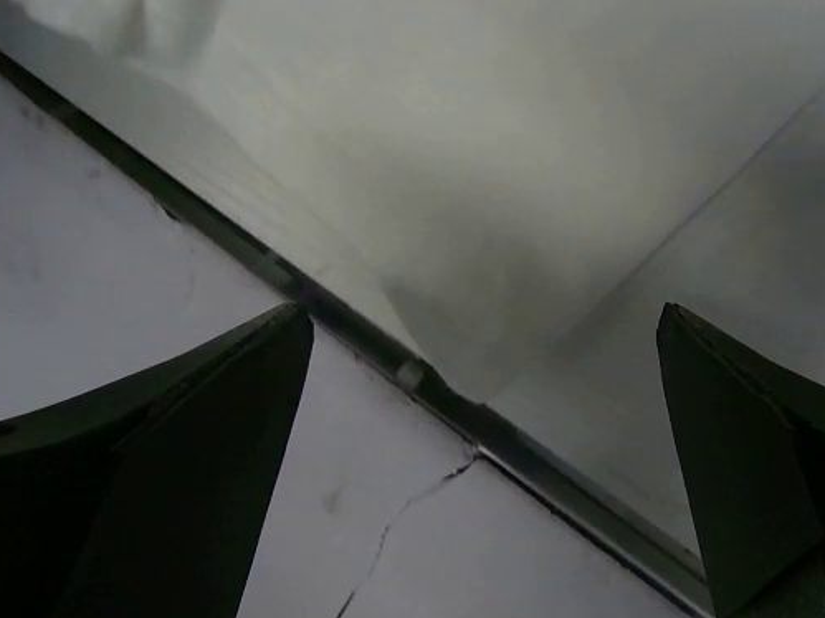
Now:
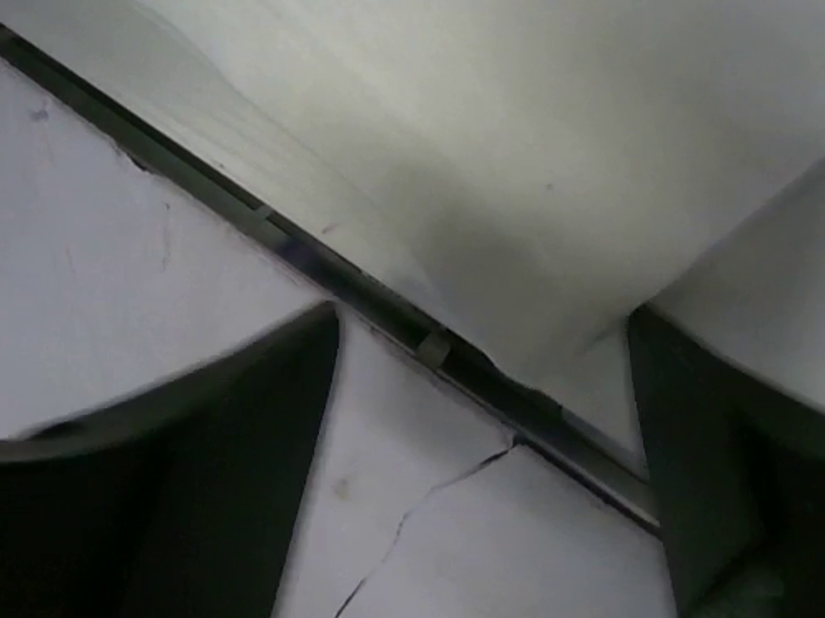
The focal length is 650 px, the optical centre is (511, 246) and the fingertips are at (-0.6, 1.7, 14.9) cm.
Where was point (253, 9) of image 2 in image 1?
[264, 96]
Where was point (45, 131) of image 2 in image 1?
[97, 187]
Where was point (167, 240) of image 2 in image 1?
[191, 279]
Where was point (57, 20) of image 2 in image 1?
[114, 99]
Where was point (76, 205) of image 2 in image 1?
[118, 247]
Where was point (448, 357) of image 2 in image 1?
[421, 383]
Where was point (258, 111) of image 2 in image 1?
[265, 174]
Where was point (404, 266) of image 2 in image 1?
[374, 296]
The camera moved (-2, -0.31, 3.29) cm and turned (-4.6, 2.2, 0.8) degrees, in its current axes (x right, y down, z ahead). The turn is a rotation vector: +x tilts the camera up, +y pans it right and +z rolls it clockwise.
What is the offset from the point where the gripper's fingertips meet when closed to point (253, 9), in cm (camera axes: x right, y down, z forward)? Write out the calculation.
Match in image 1: (264, 96)
Lens distortion: small
Without the rotation = (264, 96) rotated by (4.6, -2.2, -0.8) degrees = (227, 41)
Disparity in y = 41 - 9 = 32 px
Pixels from centre = 41 - 246 = -205 px
Depth = (focal length * move down - pixels from centre * move ahead) / disparity = (650 * (-0.31) - (-205) * 3.29) / 32 = (-201.5 - (-674.45)) / 32 = 472.95 / 32 = 14.8 cm
Right of the camera = (x - centre x) * depth / focal length = (253 - 511) * 14.8 / 650 = -5.9 cm
Down from the camera = (y - centre y) * depth / focal length = (9 - 246) * 14.8 / 650 = -5.4 cm
From the fingertips = (right, down, depth) - fingertips = (-5.9, -5.4, 14.8) - (-0.6, 1.7, 14.9) = (-5.3, -7.1, -0.1) cm
Between the fingers? no
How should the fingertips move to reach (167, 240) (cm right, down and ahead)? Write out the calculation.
Match in image 1: (191, 279)
Lens distortion: small
Without the rotation = (191, 279) rotated by (4.6, -2.2, -0.8) degrees = (160, 232)
Disparity in y = 232 - 240 = -8 px, too small to triangulate
Depth ~ 19.1 cm
Right of the camera = (x - centre x) * depth / focal length = (167 - 511) * 19.1 / 650 = -10.1 cm
Down from the camera = (y - centre y) * depth / focal length = (240 - 246) * 19.1 / 650 = -0.2 cm
From the fingertips = (right, down, depth) - fingertips = (-10.1, -0.2, 19.1) - (-0.6, 1.7, 14.9) = (-9.5, -1.9, 4.2) cm
Between the fingers? no
